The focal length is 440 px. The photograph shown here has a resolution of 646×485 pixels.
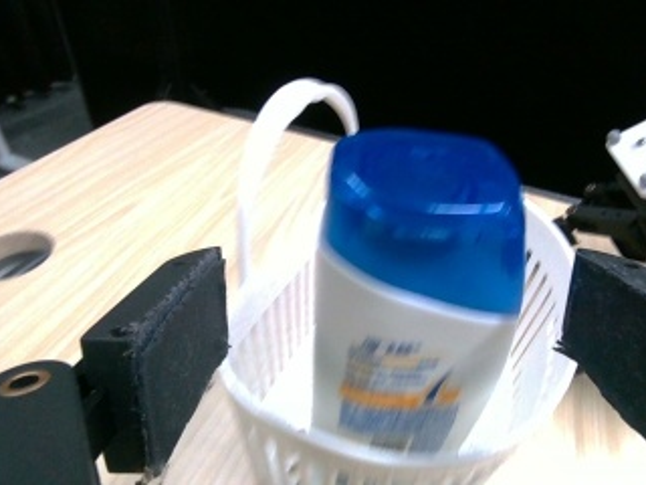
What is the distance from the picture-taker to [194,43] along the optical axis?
1.371 m

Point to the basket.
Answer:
(544, 304)

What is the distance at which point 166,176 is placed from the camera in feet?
1.269

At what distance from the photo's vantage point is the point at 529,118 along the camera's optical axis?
3.320ft

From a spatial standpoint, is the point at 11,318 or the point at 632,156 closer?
the point at 632,156

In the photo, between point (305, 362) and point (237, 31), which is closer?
point (305, 362)

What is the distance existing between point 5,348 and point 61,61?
7.437ft

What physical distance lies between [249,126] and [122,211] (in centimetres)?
16.8

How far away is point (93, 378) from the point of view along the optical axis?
6.6 centimetres

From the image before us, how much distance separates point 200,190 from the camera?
372 mm

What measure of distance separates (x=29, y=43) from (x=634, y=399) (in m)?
2.405

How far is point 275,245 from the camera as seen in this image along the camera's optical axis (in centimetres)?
32.6

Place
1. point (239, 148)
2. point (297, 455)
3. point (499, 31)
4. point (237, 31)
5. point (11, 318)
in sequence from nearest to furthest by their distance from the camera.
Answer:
point (297, 455) < point (11, 318) < point (239, 148) < point (499, 31) < point (237, 31)

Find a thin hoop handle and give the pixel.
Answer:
(259,140)

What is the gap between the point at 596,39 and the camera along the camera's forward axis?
33.92 inches

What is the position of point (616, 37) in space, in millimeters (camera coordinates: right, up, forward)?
(598, 418, 841)

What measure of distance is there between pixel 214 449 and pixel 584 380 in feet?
0.685

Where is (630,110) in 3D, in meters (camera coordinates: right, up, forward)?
(0.666, 0.287, 0.892)

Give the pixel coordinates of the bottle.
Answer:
(414, 294)

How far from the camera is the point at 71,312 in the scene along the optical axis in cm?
27.3
